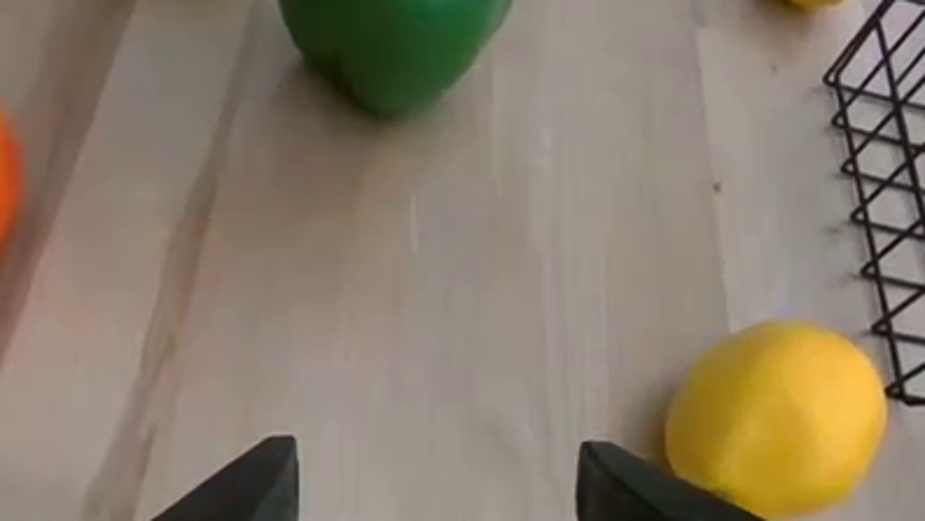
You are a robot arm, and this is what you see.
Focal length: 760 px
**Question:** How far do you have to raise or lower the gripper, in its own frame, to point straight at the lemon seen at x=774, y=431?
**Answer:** 1.5 in down

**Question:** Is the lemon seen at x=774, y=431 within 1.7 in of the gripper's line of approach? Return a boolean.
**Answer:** false

